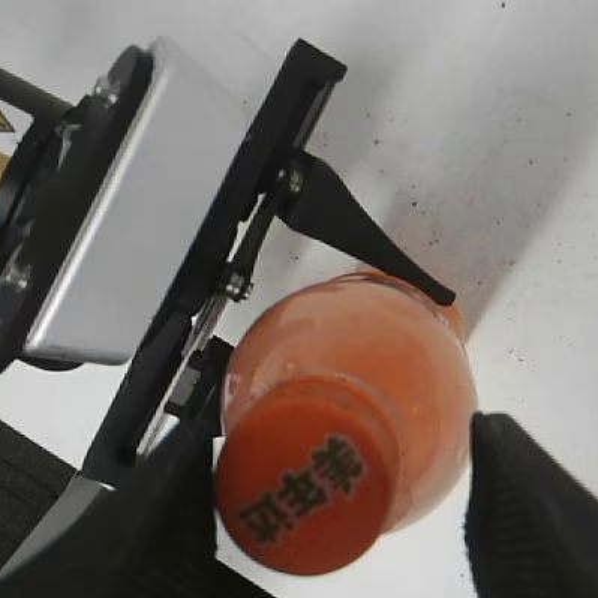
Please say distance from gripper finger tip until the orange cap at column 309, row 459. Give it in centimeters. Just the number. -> 1.1
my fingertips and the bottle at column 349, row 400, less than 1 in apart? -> Yes
